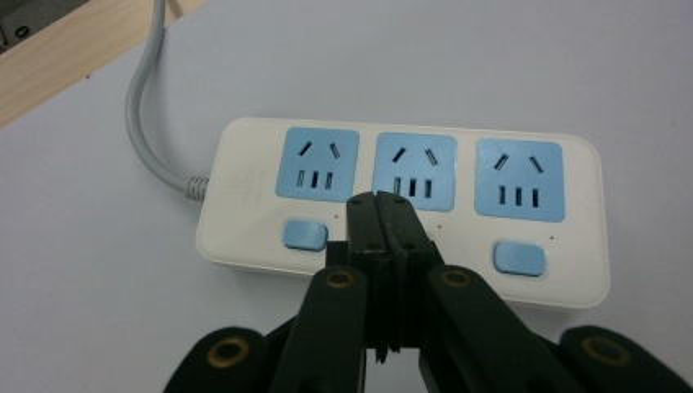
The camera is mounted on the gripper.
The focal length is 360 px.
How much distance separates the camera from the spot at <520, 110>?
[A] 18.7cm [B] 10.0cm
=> A
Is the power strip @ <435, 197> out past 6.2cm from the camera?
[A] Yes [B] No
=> A
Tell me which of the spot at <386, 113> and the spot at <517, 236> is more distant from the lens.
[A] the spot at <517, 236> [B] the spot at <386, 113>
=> B
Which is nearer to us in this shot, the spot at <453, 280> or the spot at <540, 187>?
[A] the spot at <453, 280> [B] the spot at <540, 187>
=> A
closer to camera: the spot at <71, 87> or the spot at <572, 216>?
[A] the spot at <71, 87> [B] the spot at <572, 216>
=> B
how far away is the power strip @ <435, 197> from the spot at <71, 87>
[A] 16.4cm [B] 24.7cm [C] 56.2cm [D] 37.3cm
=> B
